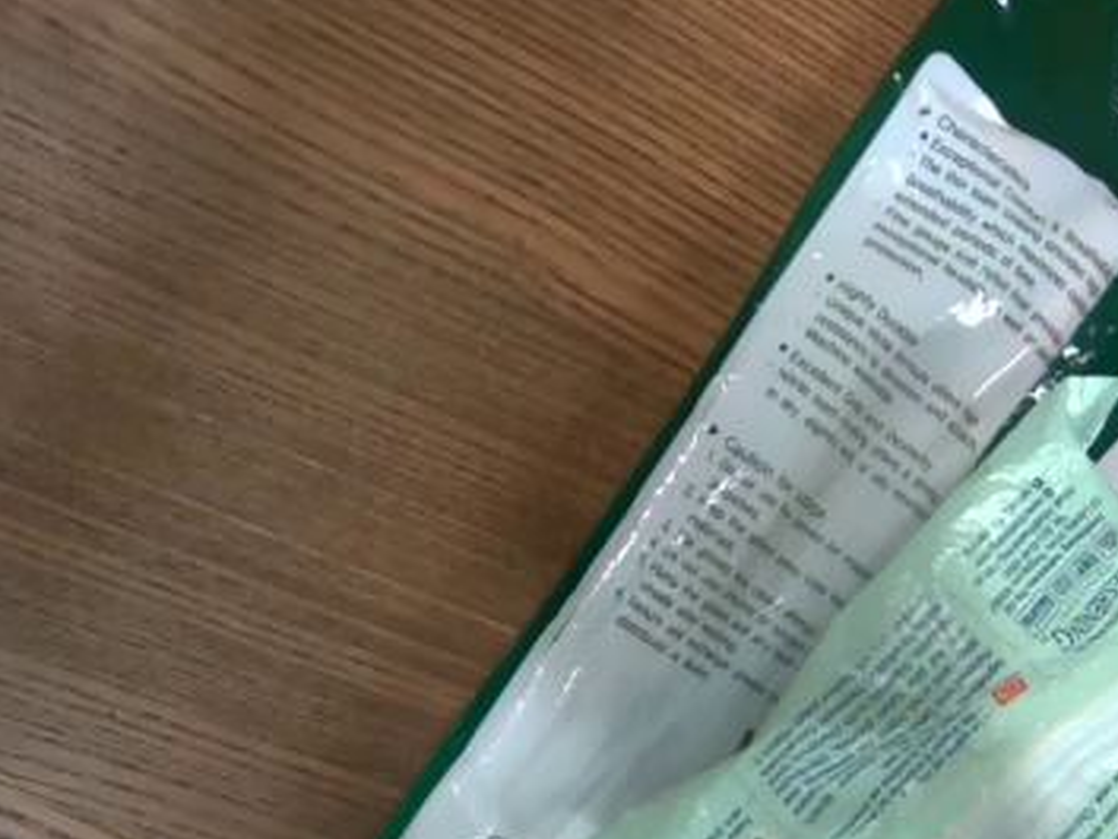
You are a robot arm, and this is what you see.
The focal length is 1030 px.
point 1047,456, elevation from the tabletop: 0.037 m
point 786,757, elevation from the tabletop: 0.036 m
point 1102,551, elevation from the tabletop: 0.040 m
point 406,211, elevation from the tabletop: 0.000 m
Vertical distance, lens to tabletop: 0.189 m
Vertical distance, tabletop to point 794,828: 0.037 m
